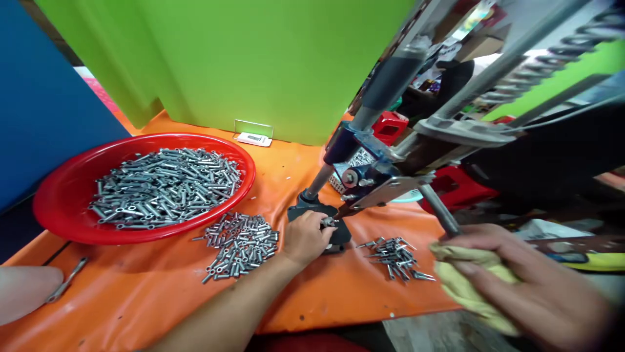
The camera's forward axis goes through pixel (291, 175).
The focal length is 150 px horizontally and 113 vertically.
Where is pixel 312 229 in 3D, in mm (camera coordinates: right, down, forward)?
(39, 131, 276)

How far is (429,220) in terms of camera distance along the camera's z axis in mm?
445

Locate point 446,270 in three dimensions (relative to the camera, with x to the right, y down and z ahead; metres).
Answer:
(0.168, 0.137, 0.163)

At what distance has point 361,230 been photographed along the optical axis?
1.292 ft

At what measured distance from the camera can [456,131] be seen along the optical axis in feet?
0.32

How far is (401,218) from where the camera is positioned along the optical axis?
1.431ft

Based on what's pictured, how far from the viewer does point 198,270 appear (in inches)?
10.88

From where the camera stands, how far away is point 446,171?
1176 millimetres

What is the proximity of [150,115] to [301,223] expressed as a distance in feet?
2.39

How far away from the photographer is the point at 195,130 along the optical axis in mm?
586

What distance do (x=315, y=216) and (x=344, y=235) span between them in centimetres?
11.2

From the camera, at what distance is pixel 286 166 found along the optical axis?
0.53 metres

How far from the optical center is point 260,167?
495mm

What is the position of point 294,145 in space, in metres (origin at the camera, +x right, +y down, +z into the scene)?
(0.018, -0.159, 0.627)
